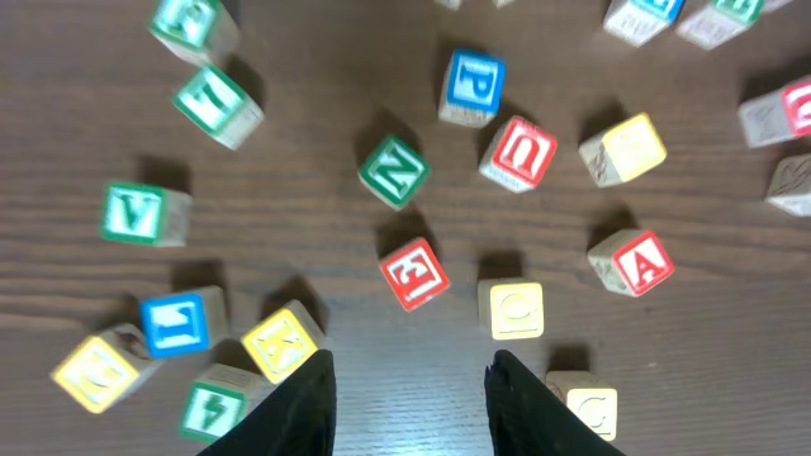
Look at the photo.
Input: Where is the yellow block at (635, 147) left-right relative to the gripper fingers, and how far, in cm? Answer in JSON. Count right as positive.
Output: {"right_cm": 13}
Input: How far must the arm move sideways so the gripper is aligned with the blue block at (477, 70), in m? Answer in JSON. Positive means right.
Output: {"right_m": 0.04}
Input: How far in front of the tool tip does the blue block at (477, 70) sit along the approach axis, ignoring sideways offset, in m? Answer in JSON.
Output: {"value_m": 0.17}
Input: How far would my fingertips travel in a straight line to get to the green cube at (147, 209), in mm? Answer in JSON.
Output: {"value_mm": 185}
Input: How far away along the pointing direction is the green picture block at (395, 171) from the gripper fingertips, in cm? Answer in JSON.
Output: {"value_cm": 14}
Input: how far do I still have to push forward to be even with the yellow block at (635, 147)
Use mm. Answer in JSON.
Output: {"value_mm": 163}
